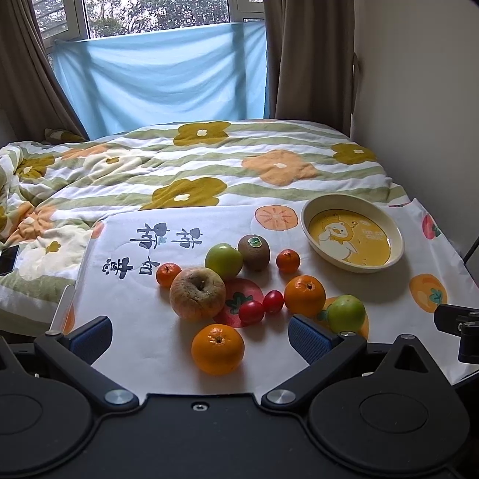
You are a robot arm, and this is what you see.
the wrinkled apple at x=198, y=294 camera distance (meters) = 0.326
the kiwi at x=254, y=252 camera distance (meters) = 0.398
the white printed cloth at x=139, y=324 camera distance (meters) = 0.365
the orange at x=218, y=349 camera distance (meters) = 0.285
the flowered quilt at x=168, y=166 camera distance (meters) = 1.074
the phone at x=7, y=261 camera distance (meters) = 0.753
